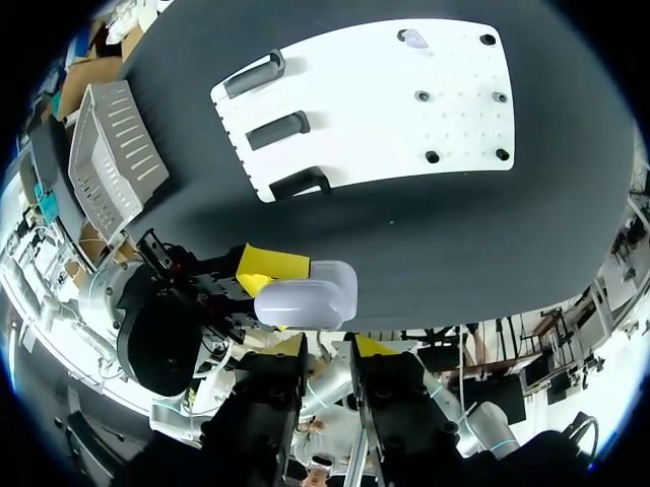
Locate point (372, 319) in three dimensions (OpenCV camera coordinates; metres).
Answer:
(0.087, 0.132, 0.420)

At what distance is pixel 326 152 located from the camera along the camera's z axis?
0.646 feet

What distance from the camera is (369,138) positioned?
0.178 m

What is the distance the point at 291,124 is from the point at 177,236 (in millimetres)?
347

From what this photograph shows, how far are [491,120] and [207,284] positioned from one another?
27.3cm

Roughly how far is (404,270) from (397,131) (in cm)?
19.9

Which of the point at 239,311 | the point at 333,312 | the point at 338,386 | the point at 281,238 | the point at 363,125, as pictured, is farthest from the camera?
the point at 338,386

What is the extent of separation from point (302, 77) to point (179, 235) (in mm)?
367

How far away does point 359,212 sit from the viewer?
250 mm

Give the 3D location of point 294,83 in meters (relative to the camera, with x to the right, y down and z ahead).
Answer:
(-0.033, -0.157, 0.148)

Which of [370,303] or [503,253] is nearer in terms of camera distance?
[503,253]

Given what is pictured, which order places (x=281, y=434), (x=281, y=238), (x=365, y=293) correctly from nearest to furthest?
(x=281, y=434), (x=281, y=238), (x=365, y=293)

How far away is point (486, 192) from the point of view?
18.8cm

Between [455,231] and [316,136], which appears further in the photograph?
[455,231]

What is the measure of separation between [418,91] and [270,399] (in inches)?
8.85

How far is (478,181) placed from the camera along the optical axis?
18.3 cm

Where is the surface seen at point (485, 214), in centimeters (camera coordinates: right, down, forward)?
(19.1, -4.9, 20.8)

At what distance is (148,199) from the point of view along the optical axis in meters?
0.218

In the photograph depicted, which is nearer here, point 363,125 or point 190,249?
point 363,125

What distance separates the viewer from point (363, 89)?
145mm

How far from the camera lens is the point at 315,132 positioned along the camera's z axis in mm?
183

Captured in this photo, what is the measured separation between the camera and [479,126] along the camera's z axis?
0.452 feet

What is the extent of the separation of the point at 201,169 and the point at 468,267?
1.344ft
